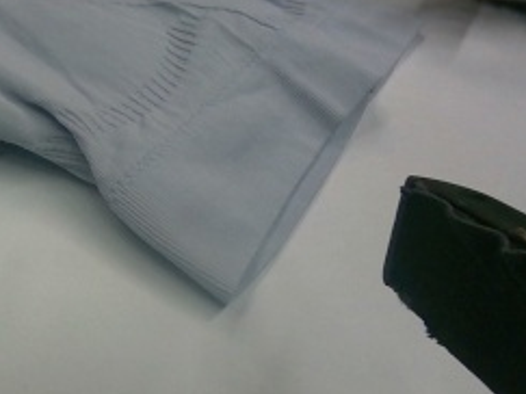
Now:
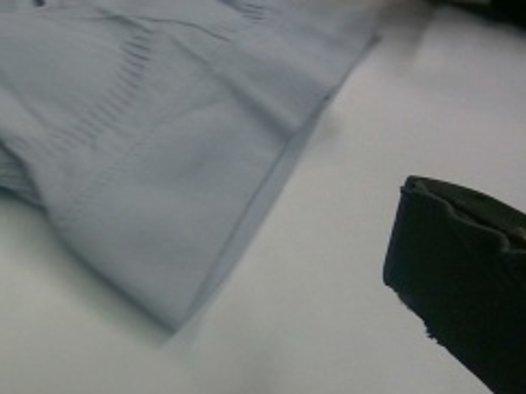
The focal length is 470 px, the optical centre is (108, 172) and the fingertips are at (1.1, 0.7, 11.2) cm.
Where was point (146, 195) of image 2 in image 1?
[194, 173]
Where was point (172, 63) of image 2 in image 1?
[218, 49]
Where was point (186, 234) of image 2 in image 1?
[235, 212]
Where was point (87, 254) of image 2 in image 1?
[137, 226]
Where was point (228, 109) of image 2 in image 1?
[275, 95]
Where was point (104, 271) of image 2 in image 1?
[154, 243]
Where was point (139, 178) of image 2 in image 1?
[188, 156]
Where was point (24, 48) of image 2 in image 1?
[73, 29]
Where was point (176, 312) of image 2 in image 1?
[226, 286]
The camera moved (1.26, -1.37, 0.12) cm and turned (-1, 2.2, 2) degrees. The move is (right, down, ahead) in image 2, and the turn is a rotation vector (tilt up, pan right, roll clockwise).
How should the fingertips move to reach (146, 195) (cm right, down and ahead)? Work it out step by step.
Same point in image 1: (194, 173)
Lens distortion: small
Without the rotation = (194, 173) rotated by (1, -2.2, -2) degrees = (175, 162)
Disparity in y = 162 − 195 = -33 px
Pixels from centre = 162 − 172 = -10 px
Depth = (focal length × move down − pixels from centre × move ahead) ÷ disparity = (470 × (-1.37) − (-10) × 0.12) ÷ (-33) = (-643.9 − (-1.2)) ÷ (-33) = -642.7 ÷ (-33) = 19.5 cm
Right of the camera = (x − centre x) × depth ÷ focal length = (146 − 108) × 19.5 ÷ 470 = 1.6 cm
Down from the camera = (y − centre y) × depth ÷ focal length = (195 − 172) × 19.5 ÷ 470 = 1.0 cm
Offset = (right, down, depth) − fingertips = (1.6, 1.0, 19.5) − (1.1, 0.7, 11.2) = (0.5, 0.3, 8.3) cm
Would the fingertips close on that exact spot? no
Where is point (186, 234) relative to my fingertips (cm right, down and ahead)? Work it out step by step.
Same point in image 1: (235, 212)
Lens distortion: small
Without the rotation = (235, 212) rotated by (1, -2.2, -2) degrees = (217, 199)
Disparity in y = 199 − 234 = -35 px
Pixels from centre = 199 − 172 = 27 px
Depth = (focal length × move down − pixels from centre × move ahead) ÷ disparity = (470 × (-1.37) − 27 × 0.12) ÷ (-35) = (-643.9 − 3.24) ÷ (-35) = -647.14 ÷ (-35) = 18.5 cm
Right of the camera = (x − centre x) × depth ÷ focal length = (186 − 108) × 18.5 ÷ 470 = 3.1 cm
Down from the camera = (y − centre y) × depth ÷ focal length = (234 − 172) × 18.5 ÷ 470 = 2.4 cm
Offset = (right, down, depth) − fingertips = (3.1, 2.4, 18.5) − (1.1, 0.7, 11.2) = (2.0, 1.7, 7.3) cm
Would the fingertips close on that exact spot? no
